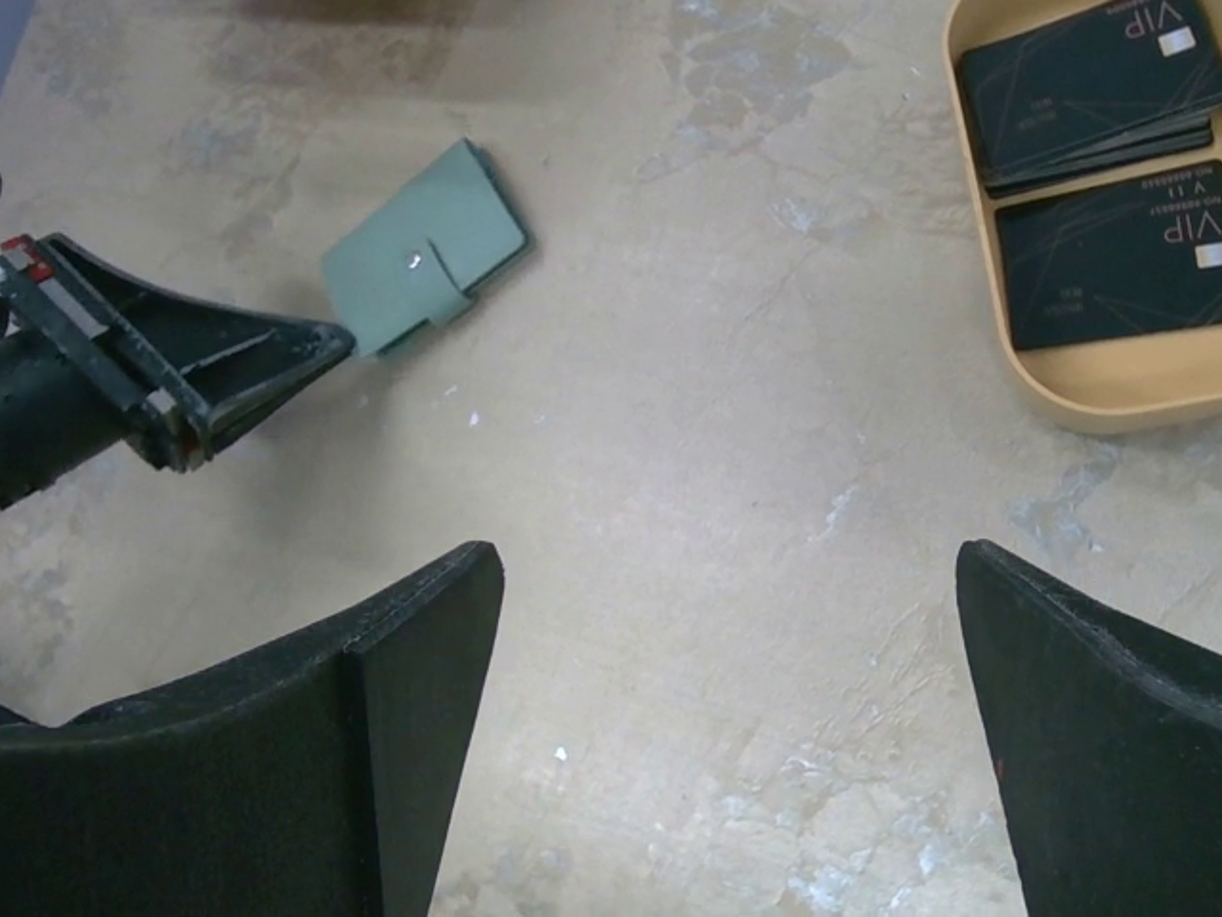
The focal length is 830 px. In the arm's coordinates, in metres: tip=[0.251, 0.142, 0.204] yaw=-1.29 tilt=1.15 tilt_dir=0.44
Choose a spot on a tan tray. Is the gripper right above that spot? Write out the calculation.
Tan tray: pixel (1138, 383)
Spot straight below the gripper: (892, 616)
Gap right in the picture ≈ 0.097 m
Gap up in the picture ≈ 0.084 m
Picture right, in the arm's axes = (cos(yaw), sin(yaw)) = (cos(-1.29), sin(-1.29)) = (0.277, -0.961)
Picture up, in the arm's axes = (-sin(yaw), cos(yaw)) = (0.961, 0.277)
Move = gap right × picture right + gap up × picture up = 0.097 × (0.277, -0.961) + 0.084 × (0.961, 0.277) = (0.108, -0.070) m
New position = tip + move = (0.251, 0.142) + (0.108, -0.070) = (0.359, 0.072) m
Length of the move = √(0.108² + (-0.070)²) = 0.129 m
Lined up (within 0.02 m)? 0.129 ≥ 0.02, so no
